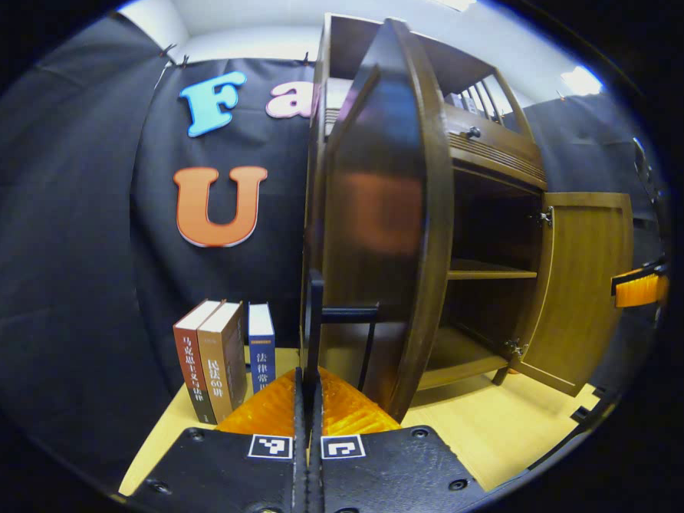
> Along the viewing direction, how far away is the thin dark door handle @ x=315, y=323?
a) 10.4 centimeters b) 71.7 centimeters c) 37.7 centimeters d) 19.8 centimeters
a
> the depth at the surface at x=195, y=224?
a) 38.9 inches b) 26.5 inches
b
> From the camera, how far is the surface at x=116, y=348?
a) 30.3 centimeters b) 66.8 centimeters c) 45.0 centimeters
c
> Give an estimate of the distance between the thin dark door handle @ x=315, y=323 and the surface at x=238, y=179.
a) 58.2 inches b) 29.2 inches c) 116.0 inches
b
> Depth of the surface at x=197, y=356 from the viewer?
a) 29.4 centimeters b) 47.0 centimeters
a
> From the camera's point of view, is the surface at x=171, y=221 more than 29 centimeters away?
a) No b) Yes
b
